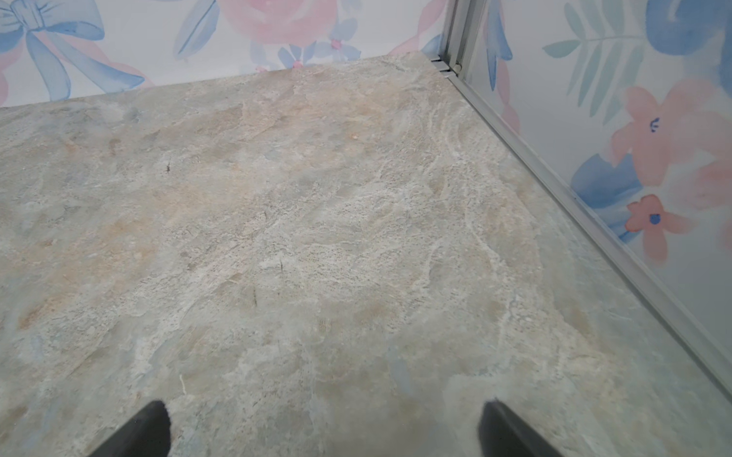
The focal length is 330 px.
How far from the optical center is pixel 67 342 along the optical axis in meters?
0.181

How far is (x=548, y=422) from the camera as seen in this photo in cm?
16.7

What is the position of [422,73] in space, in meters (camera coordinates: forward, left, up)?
(0.390, -0.064, 0.167)

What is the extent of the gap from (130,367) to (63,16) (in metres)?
0.385

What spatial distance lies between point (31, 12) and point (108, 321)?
1.184 ft

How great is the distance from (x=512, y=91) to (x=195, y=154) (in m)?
0.345

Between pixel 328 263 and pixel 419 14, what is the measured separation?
0.358m

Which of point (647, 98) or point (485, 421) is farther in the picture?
point (647, 98)

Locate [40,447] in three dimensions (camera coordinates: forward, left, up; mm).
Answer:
(148, 163, -102)

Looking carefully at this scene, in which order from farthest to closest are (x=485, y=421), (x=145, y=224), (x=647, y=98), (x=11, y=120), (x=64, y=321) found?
(x=11, y=120), (x=647, y=98), (x=145, y=224), (x=64, y=321), (x=485, y=421)

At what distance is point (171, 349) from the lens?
181 mm

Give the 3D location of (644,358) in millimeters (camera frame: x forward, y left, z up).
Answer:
(189, -148, -65)

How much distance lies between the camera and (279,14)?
38.7cm

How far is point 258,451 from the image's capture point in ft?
0.499

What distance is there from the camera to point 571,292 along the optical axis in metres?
0.212

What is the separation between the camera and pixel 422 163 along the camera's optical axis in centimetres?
28.8

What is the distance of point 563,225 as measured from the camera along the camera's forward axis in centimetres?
24.7

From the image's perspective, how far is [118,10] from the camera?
0.343 meters

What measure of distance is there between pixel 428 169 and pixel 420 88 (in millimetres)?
132

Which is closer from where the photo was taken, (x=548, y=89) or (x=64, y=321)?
(x=64, y=321)

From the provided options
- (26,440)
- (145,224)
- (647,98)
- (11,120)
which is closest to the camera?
(26,440)

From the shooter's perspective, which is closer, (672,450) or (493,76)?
(672,450)

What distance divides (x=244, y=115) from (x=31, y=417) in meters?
0.276
